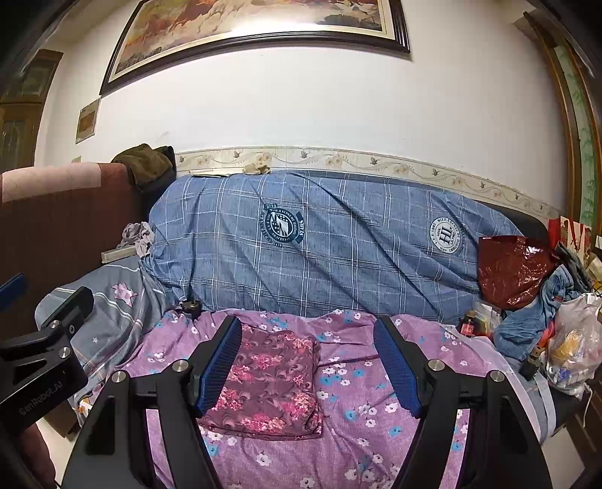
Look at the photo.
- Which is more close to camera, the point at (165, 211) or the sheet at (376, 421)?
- The sheet at (376, 421) is the nearer one.
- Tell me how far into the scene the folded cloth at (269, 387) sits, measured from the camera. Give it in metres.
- It's roughly 0.379 metres from the lens.
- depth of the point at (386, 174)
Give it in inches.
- 35.0 inches or so.
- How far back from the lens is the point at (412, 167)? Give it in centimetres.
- It's roughly 86.8 centimetres from the lens.
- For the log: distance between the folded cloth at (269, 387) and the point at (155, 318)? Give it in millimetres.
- Around 430 millimetres, point to point.
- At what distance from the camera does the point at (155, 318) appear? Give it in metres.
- About 0.569 metres from the camera.
